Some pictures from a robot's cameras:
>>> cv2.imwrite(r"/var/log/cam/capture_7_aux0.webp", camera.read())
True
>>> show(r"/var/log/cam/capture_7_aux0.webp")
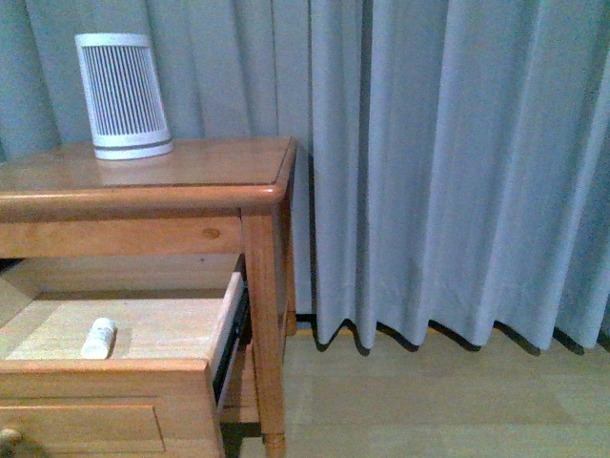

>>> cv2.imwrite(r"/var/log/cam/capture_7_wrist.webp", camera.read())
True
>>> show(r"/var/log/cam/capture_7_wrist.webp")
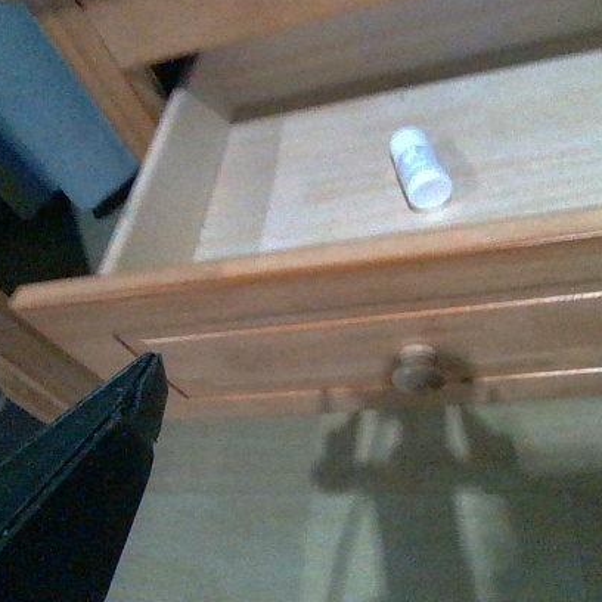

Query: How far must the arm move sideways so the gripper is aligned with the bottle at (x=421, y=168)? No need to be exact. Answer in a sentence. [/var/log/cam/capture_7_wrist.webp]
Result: The lateral shift required before the jaws line up with the bottle at (x=421, y=168) is 4 centimeters to the right.
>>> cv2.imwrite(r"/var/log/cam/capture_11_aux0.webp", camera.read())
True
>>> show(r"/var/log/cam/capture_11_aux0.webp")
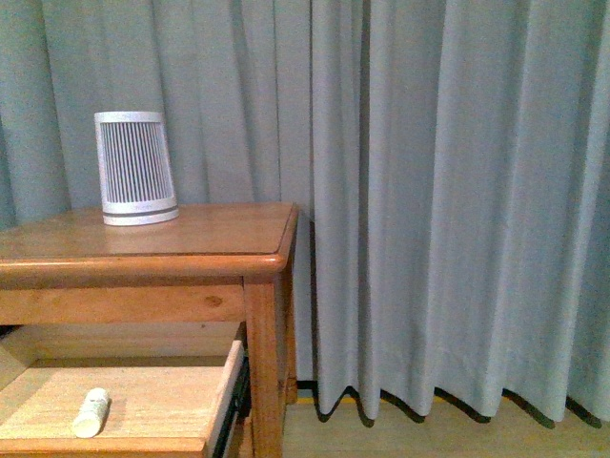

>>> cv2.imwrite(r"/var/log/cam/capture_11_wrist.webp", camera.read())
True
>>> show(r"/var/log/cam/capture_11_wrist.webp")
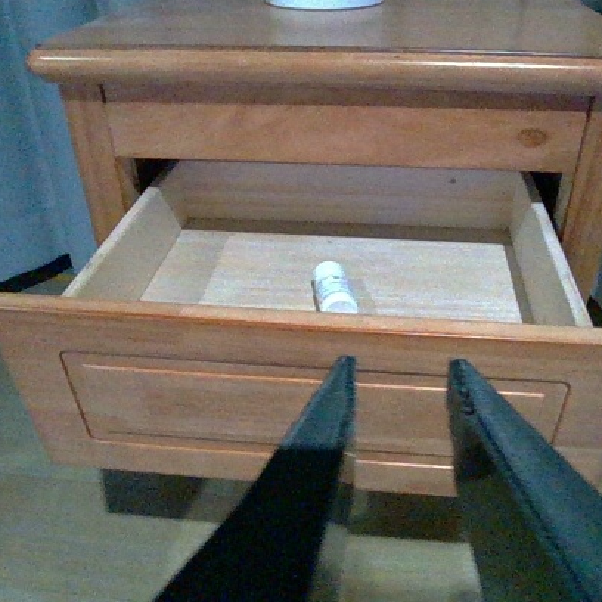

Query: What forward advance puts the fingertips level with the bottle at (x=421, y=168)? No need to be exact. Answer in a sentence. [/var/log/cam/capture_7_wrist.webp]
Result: In the gripper's forward direction, the gap from the tips to the bottle at (x=421, y=168) measures 28 centimeters.
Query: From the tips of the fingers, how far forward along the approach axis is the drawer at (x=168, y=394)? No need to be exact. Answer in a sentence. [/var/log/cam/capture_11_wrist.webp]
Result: The remaining forward travel before the fingers are even with the drawer at (x=168, y=394) is 19 centimeters.
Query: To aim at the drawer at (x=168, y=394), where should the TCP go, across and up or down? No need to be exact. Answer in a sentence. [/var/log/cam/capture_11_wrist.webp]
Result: To face the drawer at (x=168, y=394) head-on, the hand should translate 12 centimeters to the left and 18 centimeters down.
